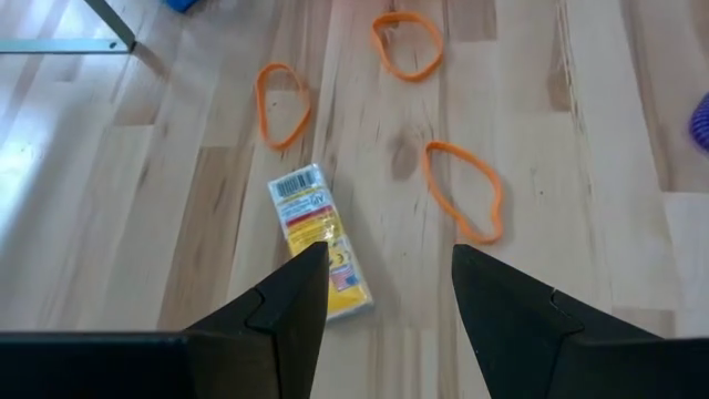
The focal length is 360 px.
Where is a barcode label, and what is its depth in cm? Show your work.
Pixel: (301, 181)
Edges: (277, 191), (314, 176)
Apparent size = sqrt((314 - 277)**2 + (191 - 176)**2) = 40 px
Real size ~ 2.6 cm
Distance = focal length * real size / apparent size = 360 * 2.6 / 40 = 23.4 cm
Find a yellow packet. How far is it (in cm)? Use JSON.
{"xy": [311, 223], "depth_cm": 22.2}
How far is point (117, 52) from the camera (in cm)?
31.5
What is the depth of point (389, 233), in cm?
22.8
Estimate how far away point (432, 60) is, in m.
0.270
